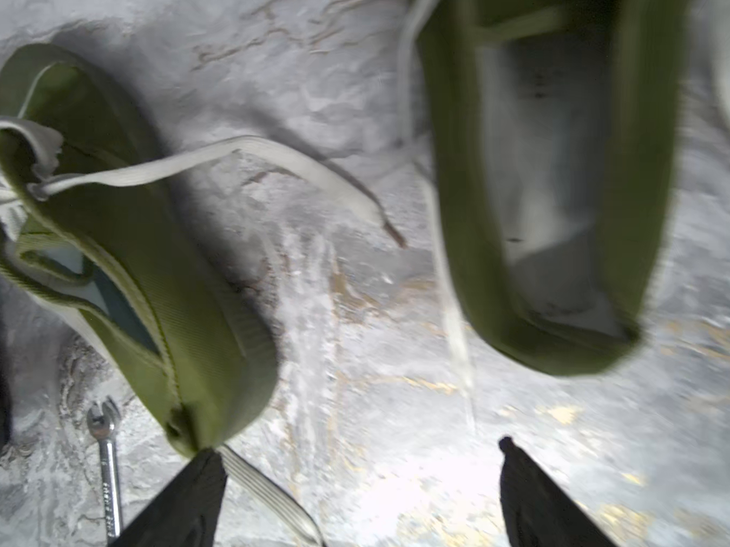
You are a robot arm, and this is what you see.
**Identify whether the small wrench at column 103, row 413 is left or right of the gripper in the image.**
left

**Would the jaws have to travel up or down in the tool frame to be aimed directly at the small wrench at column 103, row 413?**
down

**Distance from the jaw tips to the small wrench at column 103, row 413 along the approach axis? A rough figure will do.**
~0.13 m

